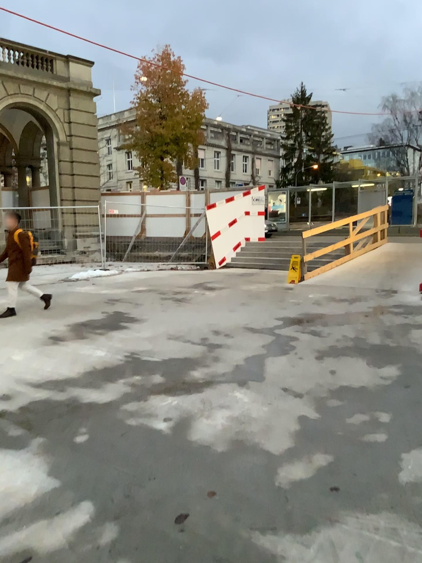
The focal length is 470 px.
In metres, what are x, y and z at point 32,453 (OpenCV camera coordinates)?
(-1.13, 1.14, 2.99)

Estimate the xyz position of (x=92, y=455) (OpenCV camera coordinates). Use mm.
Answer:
(-736, 1124, 2920)

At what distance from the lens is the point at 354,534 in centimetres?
211

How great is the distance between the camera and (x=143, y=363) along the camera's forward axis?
477 cm

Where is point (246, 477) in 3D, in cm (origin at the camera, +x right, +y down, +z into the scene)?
(20, 113, 261)

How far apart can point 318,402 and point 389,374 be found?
904 millimetres

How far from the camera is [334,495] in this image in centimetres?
241

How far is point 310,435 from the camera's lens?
3.07 meters

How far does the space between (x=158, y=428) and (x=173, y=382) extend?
0.93 meters

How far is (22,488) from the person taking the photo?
260 cm

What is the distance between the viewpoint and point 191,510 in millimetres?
2340

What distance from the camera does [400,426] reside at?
314 centimetres

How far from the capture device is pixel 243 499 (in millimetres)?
2406

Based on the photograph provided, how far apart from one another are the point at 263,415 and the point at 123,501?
1299 millimetres

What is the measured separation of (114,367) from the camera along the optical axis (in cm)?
466
